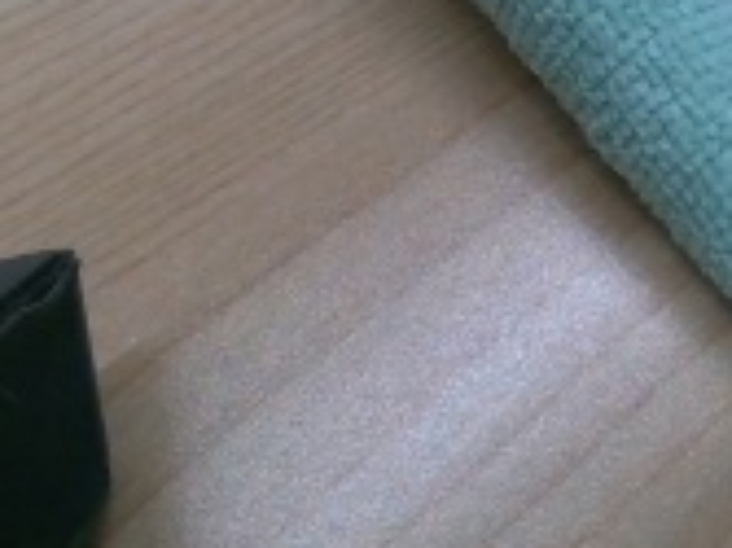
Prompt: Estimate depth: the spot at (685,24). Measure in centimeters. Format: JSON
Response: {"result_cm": 9}

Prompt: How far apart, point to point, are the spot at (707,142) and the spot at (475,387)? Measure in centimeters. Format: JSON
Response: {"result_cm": 3}

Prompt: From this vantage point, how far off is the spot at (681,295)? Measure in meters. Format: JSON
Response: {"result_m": 0.10}

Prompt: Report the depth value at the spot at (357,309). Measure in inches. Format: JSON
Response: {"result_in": 4}

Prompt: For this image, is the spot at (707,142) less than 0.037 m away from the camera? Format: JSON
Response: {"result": false}

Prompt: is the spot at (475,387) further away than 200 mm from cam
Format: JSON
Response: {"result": false}

